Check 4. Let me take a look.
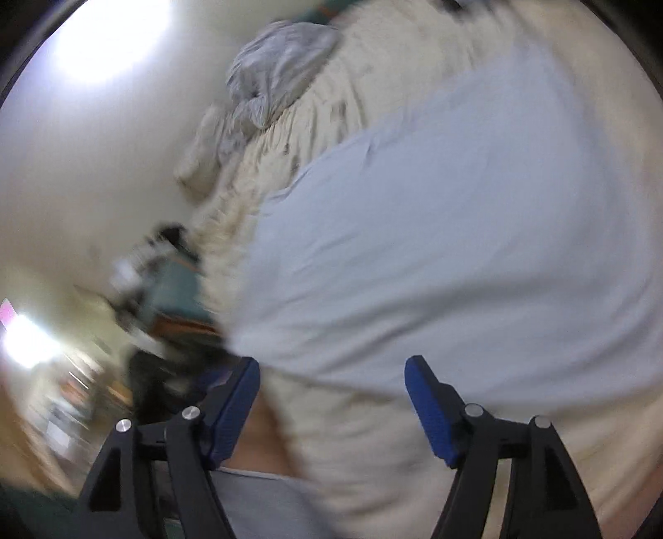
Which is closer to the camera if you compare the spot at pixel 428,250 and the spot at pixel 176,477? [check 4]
The spot at pixel 176,477.
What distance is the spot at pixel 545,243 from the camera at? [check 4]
0.121 metres.
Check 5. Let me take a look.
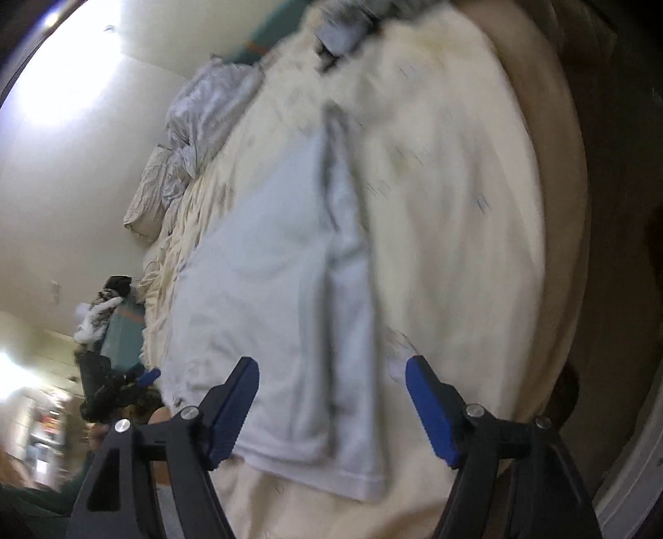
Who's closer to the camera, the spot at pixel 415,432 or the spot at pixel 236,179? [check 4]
The spot at pixel 415,432.
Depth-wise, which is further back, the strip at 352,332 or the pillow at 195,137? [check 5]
The pillow.
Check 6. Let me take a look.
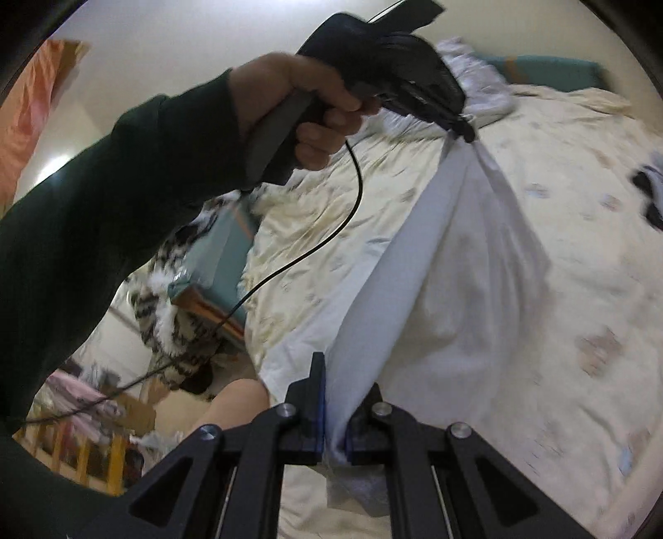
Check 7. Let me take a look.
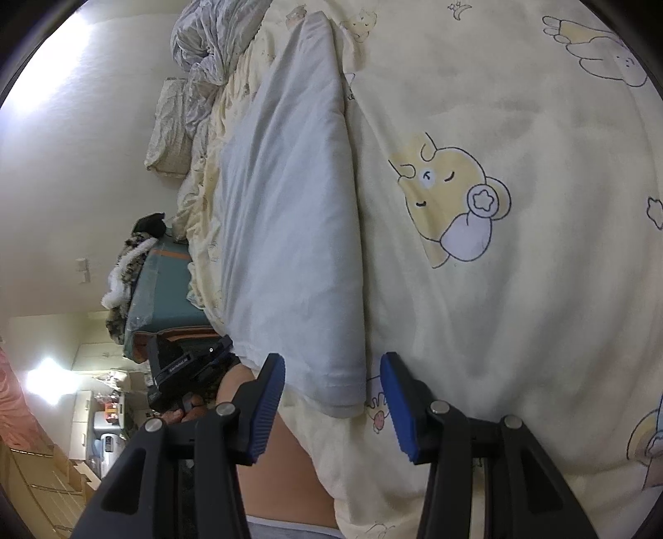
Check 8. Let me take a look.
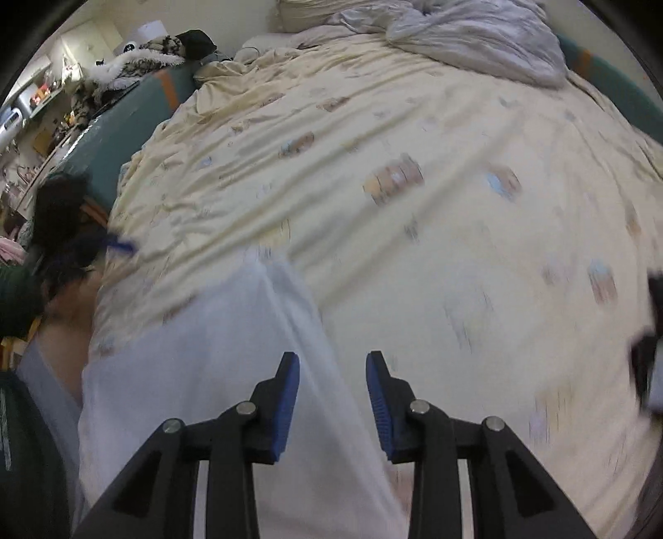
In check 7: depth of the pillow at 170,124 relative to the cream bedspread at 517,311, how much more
0.949 metres.
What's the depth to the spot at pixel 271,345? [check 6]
0.488 metres.
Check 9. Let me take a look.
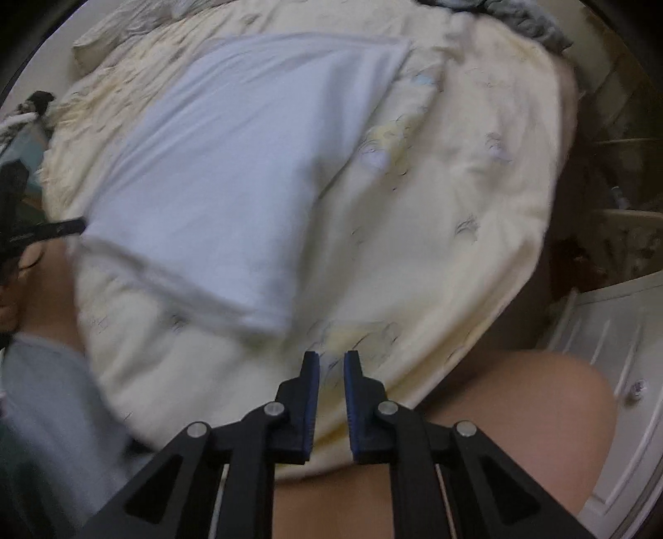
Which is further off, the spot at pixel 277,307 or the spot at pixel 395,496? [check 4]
The spot at pixel 277,307.
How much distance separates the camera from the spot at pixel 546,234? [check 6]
0.297 metres.
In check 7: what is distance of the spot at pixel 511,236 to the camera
0.072 metres.
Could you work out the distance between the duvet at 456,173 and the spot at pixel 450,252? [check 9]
0.066 metres.
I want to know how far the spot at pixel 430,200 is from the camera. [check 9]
0.156 metres.
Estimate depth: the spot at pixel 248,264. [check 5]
0.285 metres.
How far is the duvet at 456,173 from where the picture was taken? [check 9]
0.161 metres.
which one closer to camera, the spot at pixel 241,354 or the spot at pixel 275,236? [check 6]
The spot at pixel 241,354.
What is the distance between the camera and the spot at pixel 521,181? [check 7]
0.065 metres.
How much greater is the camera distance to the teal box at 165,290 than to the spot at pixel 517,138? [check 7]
0.466 metres.
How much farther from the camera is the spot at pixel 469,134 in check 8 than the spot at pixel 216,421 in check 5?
0.210 metres.
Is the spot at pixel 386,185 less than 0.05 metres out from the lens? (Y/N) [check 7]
N.
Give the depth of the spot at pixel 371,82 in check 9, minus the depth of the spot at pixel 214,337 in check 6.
-0.423 metres.
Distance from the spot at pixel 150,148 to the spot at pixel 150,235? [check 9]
0.106 metres.
